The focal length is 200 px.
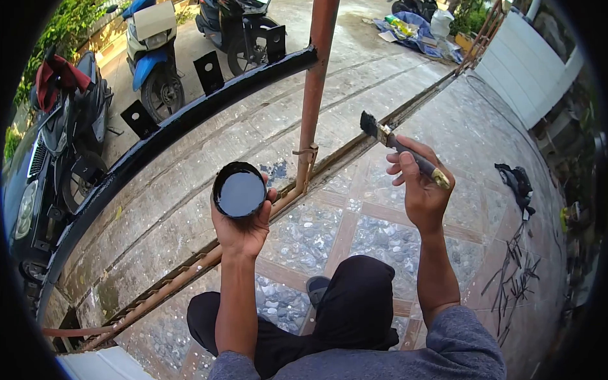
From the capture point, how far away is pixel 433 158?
20.1cm

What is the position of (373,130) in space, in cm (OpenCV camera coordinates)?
(10.2, -8.6, 26.9)

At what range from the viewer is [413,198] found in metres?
0.218

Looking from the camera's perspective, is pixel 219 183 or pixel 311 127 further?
pixel 311 127

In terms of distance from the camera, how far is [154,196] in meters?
0.958

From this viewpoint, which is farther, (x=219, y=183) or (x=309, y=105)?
(x=309, y=105)

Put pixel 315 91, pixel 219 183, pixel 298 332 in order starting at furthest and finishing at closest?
pixel 298 332 → pixel 315 91 → pixel 219 183

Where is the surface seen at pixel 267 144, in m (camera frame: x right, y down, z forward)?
(-0.208, -0.254, 1.086)

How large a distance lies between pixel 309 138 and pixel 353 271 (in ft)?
1.222

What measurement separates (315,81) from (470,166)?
3.816ft

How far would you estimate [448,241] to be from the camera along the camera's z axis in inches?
28.25

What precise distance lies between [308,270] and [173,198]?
2.745 ft

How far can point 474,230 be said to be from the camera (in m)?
0.714

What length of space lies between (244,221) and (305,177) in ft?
1.611

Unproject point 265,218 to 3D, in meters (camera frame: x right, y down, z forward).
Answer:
(-0.060, 0.044, 0.305)

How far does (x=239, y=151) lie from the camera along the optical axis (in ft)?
3.501

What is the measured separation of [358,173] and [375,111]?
1.749 feet

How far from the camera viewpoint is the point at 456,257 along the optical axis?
66.6 cm

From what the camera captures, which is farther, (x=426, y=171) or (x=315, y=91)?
(x=315, y=91)

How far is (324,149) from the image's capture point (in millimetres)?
1046

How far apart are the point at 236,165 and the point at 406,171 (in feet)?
0.816

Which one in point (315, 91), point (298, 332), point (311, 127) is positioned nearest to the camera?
point (315, 91)

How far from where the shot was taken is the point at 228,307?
0.273 meters
